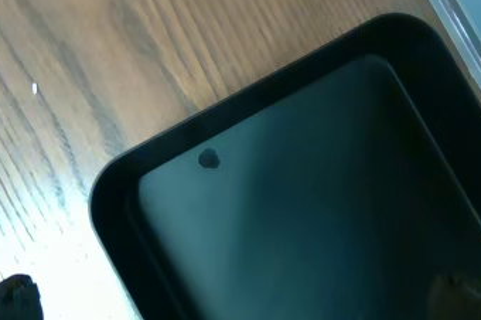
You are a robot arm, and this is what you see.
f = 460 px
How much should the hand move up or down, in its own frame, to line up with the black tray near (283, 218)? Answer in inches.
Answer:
down 3.1
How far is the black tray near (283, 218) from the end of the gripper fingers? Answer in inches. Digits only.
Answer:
6.3
